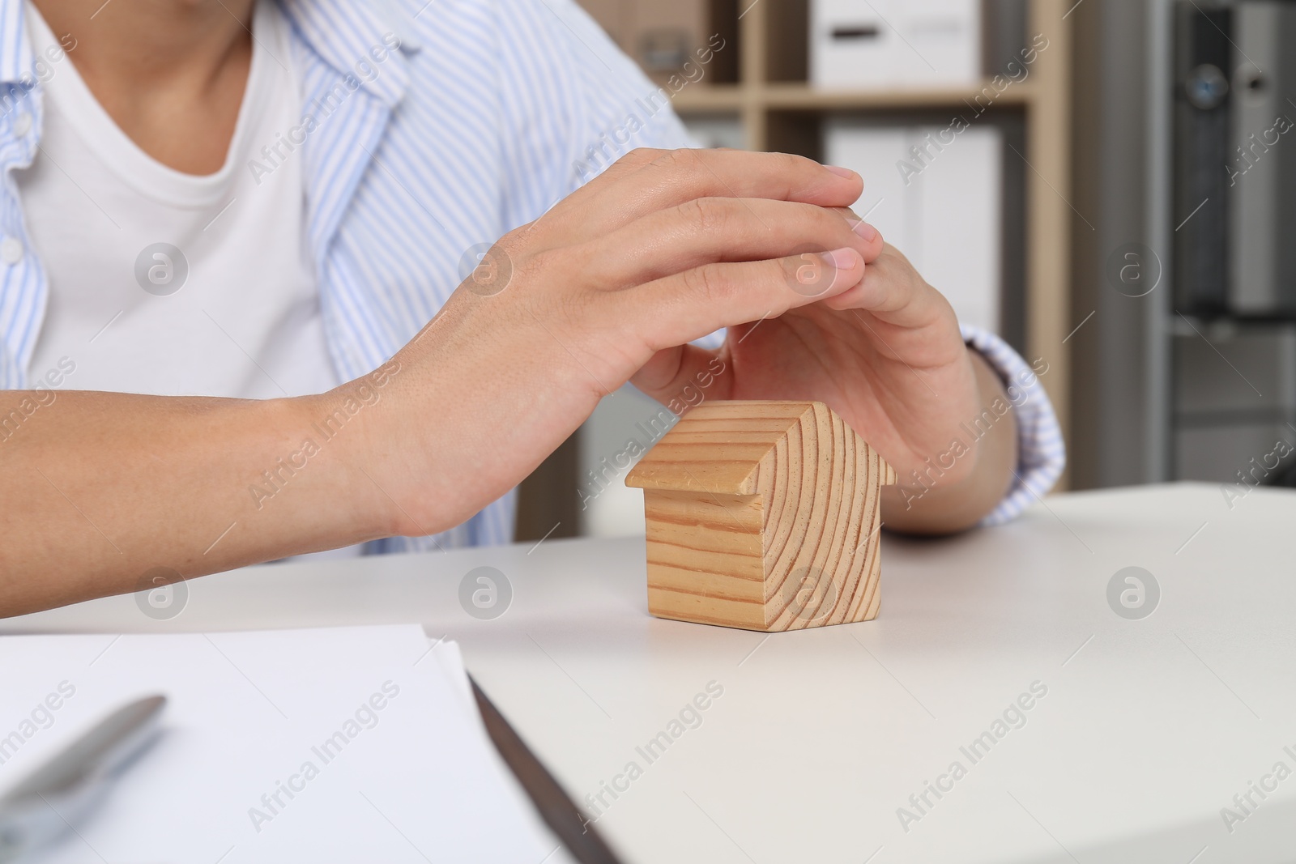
**Question:** How much is the width of the wooden house figure located at 764,516?
**Answer:** Best guess: 6.2 cm.

**Question:** I want to know how far the wooden house figure located at 764,516 is from the camera.
**Answer:** It's about 46.9 cm away.

